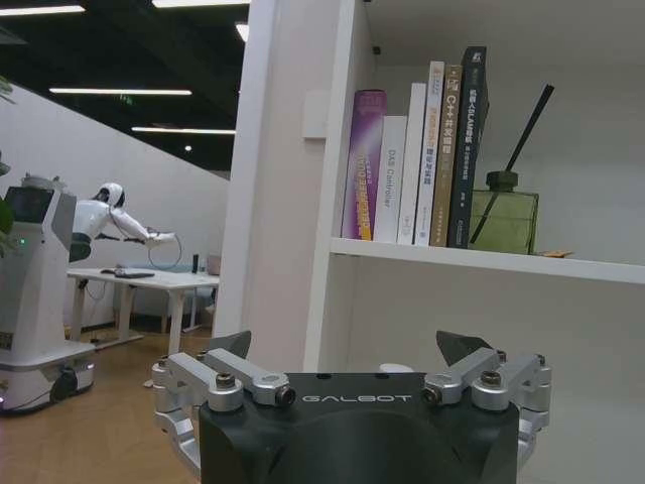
The estimated depth of the green diffuser bottle at <503, 217> from the camera is fifty-three centimetres.
In the depth comparison of the spot at <55, 256> and the spot at <404, 291>, the closer one is the spot at <404, 291>.
Of the spot at <526, 310> and the spot at <290, 69>, the one sitting further away is the spot at <290, 69>.
The spot at <492, 46> and the spot at <222, 146> differ in depth, and the closer of them is the spot at <492, 46>.
The straight-line distance between the green diffuser bottle at <503, 217> and the spot at <404, 291> is twenty-one centimetres.
From where the picture was taken, the spot at <147, 275> is about three hundred twenty-six centimetres away.
A string stretched from the spot at <147, 275> to the spot at <492, 46> would measure three hundred nineteen centimetres.
